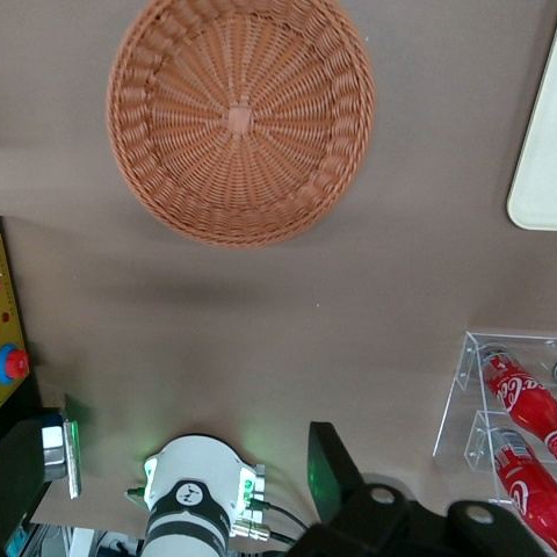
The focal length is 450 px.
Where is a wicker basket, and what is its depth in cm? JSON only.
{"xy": [241, 99], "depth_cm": 52.5}
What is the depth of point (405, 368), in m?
0.640
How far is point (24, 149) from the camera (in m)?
0.587
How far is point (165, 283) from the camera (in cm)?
63.7
